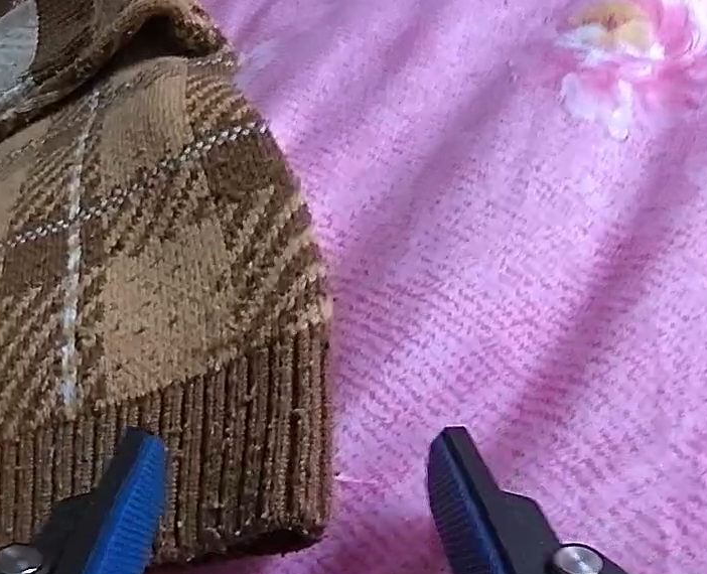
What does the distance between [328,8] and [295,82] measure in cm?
6.5

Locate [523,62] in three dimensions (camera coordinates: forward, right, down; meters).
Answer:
(0.189, 0.057, -0.072)

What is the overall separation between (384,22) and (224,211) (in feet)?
0.394

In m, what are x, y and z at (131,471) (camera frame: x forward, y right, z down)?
(0.097, -0.037, 0.032)

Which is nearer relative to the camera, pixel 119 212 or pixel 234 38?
pixel 119 212

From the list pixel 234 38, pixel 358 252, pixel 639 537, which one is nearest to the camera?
pixel 639 537

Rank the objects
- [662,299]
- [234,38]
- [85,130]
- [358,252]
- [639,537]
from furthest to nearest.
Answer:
[234,38]
[85,130]
[358,252]
[662,299]
[639,537]

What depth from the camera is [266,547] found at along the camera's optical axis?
117mm

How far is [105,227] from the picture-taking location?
0.618 ft

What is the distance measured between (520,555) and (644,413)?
0.060m

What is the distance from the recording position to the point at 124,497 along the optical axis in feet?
0.297

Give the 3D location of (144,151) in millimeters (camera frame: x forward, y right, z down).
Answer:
(204, -72, -47)

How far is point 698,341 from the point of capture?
12.7cm

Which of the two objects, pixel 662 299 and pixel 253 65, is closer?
pixel 662 299

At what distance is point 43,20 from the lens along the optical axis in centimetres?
32.4

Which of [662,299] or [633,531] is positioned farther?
[662,299]

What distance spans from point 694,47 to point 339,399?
159mm

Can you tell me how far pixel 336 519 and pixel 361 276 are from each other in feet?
0.201

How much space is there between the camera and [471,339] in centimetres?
14.1

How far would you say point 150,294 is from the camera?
0.163 metres

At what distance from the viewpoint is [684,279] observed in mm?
135

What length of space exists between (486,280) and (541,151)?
0.142ft

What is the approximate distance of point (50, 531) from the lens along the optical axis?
0.079 metres
